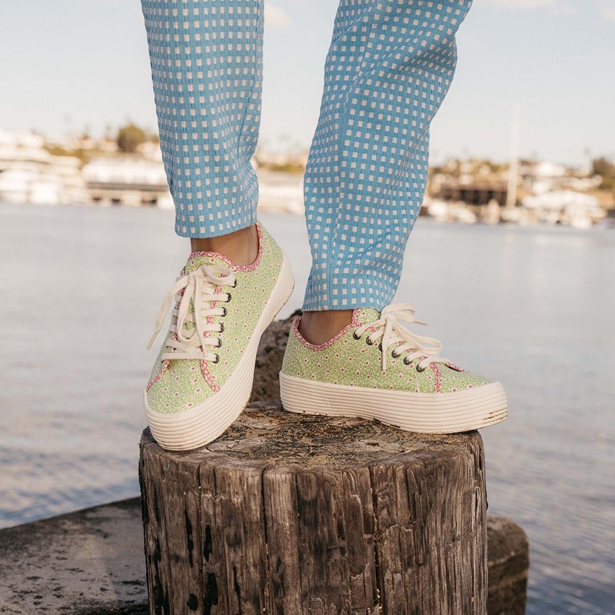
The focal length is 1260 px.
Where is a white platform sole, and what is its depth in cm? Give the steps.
Pixel: (398, 405)
Opposite edges: (282, 396), (507, 413)
Apparent size = √((507 - 282)² + (413 - 396)²) = 226 px
Actual size ≈ 25.8 cm
Distance = focal length × actual size / apparent size = 1260 × 25.8 / 226 = 143.8 cm
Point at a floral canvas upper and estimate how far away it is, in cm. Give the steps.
Pixel: (376, 359)
Opposite edges: (287, 348), (490, 381)
Apparent size = √((490 - 287)² + (381 - 348)²) = 206 px
Actual size ≈ 23.9 cm
Distance = focal length × actual size / apparent size = 1260 × 23.9 / 206 = 146.2 cm
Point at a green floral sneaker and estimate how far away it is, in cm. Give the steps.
Pixel: (212, 343)
Opposite edges: (166, 447), (262, 228)
Apparent size = √((262 - 166)² + (447 - 228)²) = 239 px
Actual size ≈ 26.6 cm
Distance = focal length × actual size / apparent size = 1260 × 26.6 / 239 = 140.2 cm
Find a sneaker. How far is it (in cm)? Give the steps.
Pixel: (386, 377)
Opposite edges: (285, 357), (505, 401)
Apparent size = √((505 - 285)² + (401 - 357)²) = 224 px
Actual size ≈ 26.0 cm
Distance = focal length × actual size / apparent size = 1260 × 26.0 / 224 = 146.2 cm
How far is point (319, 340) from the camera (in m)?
1.495
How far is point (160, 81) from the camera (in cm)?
134.7
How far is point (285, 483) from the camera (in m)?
1.274
